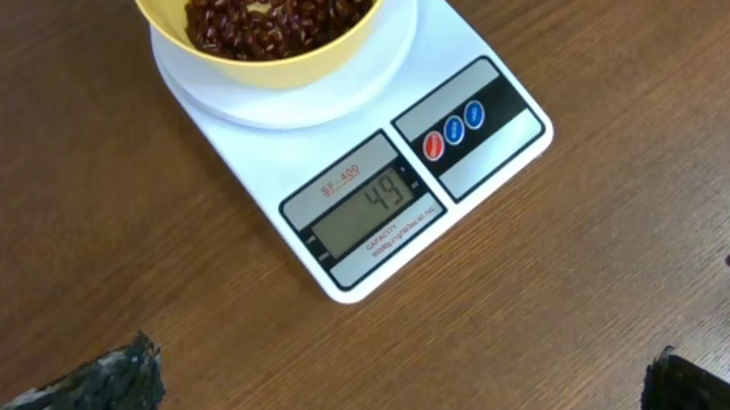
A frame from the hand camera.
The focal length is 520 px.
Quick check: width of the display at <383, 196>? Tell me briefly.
2.0 centimeters or so.
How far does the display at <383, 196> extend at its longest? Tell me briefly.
It's about 5.2 centimeters long.
